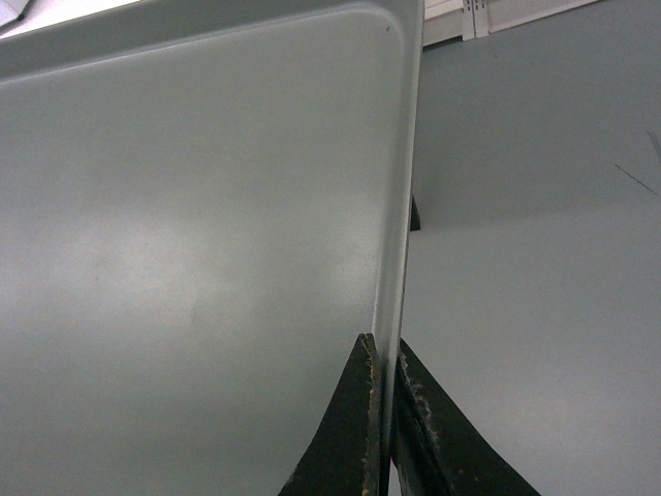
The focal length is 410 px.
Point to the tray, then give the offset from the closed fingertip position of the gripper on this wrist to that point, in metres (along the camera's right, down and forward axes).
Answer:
(187, 259), offset (-0.057, -0.021, 0.031)

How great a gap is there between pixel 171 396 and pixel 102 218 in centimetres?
7.3

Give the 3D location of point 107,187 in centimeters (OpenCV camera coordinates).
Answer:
(-8.7, -2.5, 15.4)

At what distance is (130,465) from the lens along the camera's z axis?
0.116 m

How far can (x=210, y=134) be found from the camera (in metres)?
0.150

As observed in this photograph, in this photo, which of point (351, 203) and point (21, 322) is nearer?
point (351, 203)

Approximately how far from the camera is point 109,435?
121 millimetres

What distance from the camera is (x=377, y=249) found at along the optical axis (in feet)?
0.371

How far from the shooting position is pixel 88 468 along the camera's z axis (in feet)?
0.395

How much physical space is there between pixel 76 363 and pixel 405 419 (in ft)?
0.366

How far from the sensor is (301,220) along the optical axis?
12.5 centimetres

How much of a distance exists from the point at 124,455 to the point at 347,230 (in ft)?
0.300

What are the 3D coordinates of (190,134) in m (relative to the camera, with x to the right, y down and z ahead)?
(-0.055, -0.044, 0.152)

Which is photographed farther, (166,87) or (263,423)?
(166,87)

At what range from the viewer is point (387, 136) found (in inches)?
4.93

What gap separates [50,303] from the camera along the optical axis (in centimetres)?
14.3

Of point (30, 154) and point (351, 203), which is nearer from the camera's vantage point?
point (351, 203)

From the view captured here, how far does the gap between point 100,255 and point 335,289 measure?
3.45 inches
